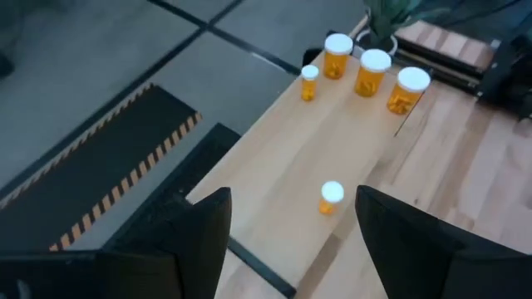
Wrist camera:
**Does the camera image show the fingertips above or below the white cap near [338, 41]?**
below

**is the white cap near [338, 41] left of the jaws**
no

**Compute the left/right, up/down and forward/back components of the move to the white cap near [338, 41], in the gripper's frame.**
right: 10.4 cm, up: 7.6 cm, forward: 38.3 cm

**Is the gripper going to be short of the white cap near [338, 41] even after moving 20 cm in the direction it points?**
yes

